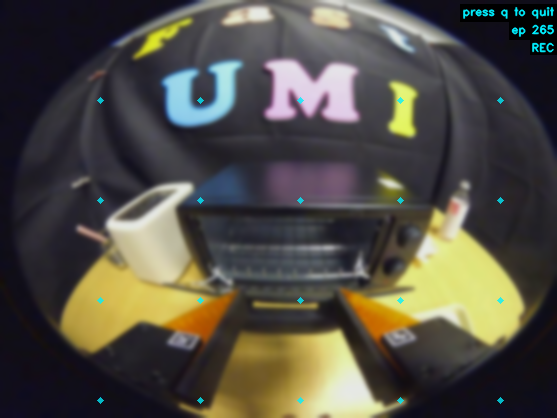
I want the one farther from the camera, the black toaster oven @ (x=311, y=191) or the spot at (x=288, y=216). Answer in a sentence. The black toaster oven @ (x=311, y=191), it's more distant.
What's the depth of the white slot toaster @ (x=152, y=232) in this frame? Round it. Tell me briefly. About 26 centimetres from the camera.
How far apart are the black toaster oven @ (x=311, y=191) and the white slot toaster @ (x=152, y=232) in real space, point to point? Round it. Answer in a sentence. It comes to 26 centimetres.
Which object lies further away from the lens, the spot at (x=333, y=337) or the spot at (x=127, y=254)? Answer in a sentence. It would be the spot at (x=127, y=254).
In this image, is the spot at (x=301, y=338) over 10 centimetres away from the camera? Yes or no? Yes
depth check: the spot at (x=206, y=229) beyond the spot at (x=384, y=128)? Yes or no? No
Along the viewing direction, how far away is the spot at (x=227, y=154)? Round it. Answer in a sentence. It's about 66 centimetres away.
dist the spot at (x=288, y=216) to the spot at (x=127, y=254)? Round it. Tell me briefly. ~31 centimetres
